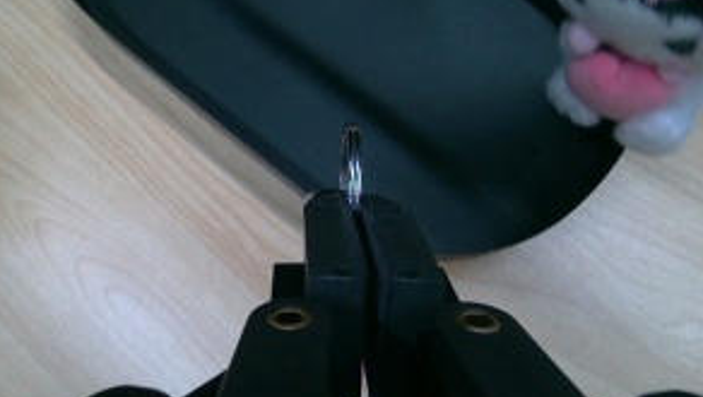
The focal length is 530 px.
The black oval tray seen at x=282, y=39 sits twenty-six centimetres from the camera.
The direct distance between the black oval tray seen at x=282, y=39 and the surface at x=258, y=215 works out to nine centimetres.
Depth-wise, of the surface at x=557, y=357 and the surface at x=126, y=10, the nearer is the surface at x=557, y=357.
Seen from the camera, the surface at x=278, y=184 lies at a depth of twenty-four centimetres.
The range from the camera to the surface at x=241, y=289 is twenty-three centimetres.
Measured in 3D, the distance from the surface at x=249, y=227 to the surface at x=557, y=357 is fourteen centimetres.
